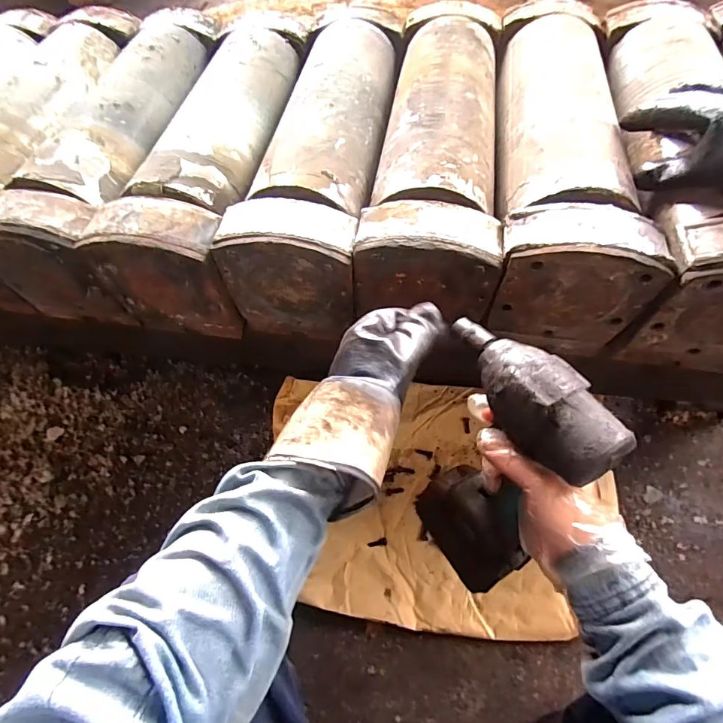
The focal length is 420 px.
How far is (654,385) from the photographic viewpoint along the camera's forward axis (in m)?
0.755

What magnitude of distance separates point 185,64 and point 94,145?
0.878 feet

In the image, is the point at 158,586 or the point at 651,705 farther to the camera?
the point at 651,705

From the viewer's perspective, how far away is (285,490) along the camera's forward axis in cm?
29.5

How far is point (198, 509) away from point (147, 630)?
0.075 metres

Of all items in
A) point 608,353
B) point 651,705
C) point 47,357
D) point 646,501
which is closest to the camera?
point 651,705

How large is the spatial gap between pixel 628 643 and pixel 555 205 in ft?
1.288

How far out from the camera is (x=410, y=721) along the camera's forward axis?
25.37 inches

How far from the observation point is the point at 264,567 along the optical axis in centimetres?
27.4

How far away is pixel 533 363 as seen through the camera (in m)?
0.320

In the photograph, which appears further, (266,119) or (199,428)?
(199,428)

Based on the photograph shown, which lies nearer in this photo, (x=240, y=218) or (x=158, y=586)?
(x=158, y=586)

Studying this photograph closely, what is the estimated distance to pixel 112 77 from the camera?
650 mm

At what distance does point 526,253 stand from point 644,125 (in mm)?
240

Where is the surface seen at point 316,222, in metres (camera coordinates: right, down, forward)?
(-0.051, -0.154, 0.462)

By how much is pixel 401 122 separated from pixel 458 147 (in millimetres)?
103

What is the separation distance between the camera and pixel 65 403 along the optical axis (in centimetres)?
90.8

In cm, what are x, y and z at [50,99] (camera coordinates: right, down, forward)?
(-51.5, -43.5, 68.7)

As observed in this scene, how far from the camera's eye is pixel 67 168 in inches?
21.30

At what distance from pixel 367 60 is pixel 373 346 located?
526 millimetres

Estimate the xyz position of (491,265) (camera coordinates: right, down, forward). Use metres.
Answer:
(0.136, -0.100, 0.435)

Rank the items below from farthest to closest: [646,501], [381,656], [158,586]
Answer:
[646,501] > [381,656] > [158,586]

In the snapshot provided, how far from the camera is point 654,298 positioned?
443 mm
